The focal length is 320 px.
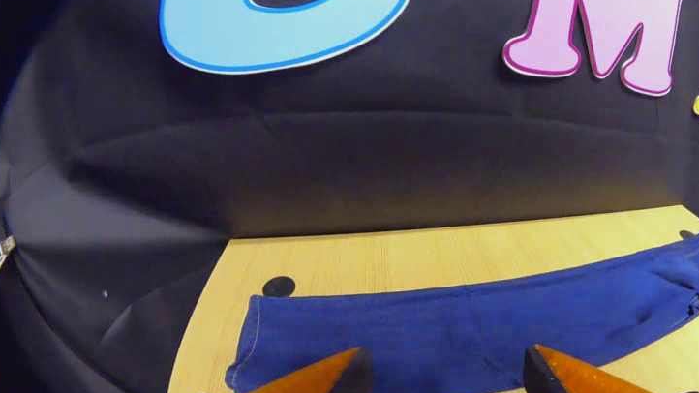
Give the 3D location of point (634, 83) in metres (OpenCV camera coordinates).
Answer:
(0.426, -0.225, 0.305)

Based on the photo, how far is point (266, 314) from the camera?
401 millimetres

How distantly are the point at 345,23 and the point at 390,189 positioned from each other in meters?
0.279

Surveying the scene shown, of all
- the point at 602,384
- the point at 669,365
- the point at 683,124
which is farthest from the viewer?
the point at 683,124

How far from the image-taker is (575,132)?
0.379m

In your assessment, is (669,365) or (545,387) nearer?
(545,387)

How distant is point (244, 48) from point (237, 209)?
28.8cm

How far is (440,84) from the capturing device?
13.89 inches

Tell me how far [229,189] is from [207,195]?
46 millimetres

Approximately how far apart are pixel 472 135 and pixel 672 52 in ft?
1.363

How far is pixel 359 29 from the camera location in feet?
0.979

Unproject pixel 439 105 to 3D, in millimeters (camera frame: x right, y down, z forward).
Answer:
(109, -135, 373)

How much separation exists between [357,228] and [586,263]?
40.5 centimetres

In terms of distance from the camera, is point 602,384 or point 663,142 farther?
point 663,142

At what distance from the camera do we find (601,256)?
0.403 meters

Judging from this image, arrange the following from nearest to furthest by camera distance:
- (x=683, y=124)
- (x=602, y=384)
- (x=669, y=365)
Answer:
1. (x=602, y=384)
2. (x=669, y=365)
3. (x=683, y=124)

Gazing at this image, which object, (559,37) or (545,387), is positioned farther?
(559,37)

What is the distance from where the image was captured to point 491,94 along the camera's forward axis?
1.168 ft

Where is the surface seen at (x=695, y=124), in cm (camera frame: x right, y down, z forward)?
(68.5, -20.2, 31.7)

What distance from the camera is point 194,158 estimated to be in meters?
0.424

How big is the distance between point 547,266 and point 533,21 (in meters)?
0.425

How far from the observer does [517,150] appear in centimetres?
41.2

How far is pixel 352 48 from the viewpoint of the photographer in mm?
324
